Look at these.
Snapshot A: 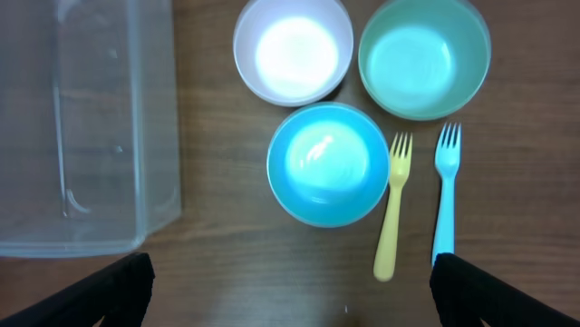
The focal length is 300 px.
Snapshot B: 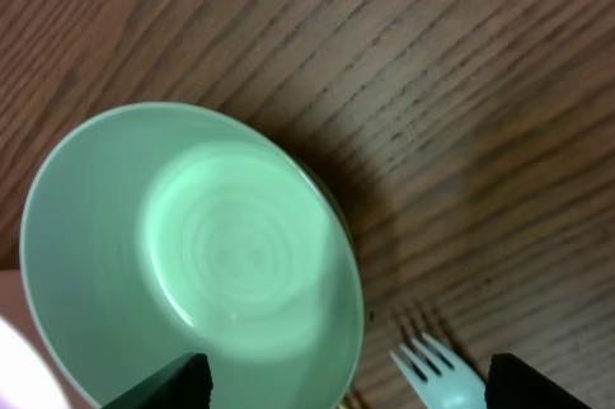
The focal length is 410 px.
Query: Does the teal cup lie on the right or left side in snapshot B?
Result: left
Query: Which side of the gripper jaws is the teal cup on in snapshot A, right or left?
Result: right
